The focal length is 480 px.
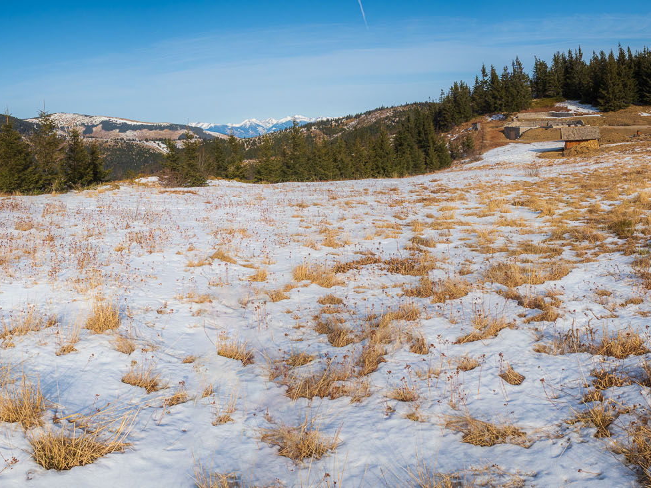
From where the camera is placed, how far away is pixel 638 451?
12.9 ft

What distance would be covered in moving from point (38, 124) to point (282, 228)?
27.9 meters

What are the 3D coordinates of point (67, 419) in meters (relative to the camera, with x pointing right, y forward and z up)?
(-2.45, 4.32, -1.66)

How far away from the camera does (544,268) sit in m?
10.1

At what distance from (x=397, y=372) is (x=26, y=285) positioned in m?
6.67

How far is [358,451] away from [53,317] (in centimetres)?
501

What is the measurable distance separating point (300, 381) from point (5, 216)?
45.0 ft

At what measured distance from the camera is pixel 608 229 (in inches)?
552

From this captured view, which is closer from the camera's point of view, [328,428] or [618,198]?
[328,428]

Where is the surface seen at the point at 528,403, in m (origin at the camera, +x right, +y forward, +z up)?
(1.92, 4.86, -1.54)

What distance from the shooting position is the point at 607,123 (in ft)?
265

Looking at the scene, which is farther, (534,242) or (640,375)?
(534,242)

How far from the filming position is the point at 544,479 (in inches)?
148

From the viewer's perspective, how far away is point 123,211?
17.4 meters

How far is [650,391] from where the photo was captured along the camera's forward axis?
4.80m

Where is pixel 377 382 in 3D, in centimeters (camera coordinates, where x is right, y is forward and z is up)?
(55, 546, -155)

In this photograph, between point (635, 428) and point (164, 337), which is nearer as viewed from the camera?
point (635, 428)

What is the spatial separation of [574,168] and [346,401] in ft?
125

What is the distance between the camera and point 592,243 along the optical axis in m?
12.4

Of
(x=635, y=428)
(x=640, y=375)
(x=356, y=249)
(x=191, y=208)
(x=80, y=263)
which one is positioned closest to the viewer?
(x=635, y=428)

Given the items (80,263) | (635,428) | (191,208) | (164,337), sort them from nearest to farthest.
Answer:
(635,428)
(164,337)
(80,263)
(191,208)

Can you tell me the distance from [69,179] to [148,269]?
32.3 meters

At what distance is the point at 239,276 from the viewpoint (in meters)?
10.0
